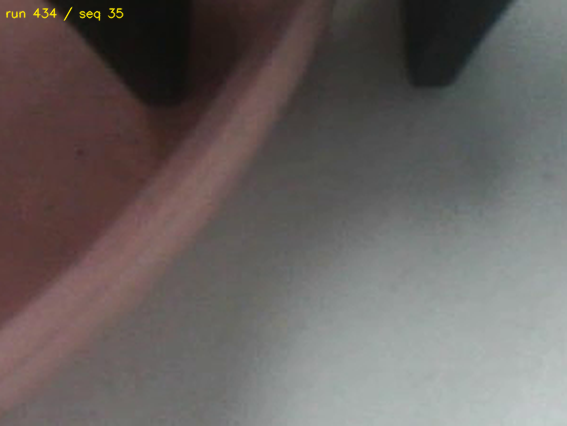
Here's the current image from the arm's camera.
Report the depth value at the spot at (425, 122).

0.116 meters

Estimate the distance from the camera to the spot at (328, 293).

0.109 meters

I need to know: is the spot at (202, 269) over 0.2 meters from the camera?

No

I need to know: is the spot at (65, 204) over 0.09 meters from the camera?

Yes

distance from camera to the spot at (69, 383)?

0.110 meters

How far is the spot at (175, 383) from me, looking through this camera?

0.108 meters

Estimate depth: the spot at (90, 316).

0.109 meters

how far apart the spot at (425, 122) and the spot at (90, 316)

0.046 meters

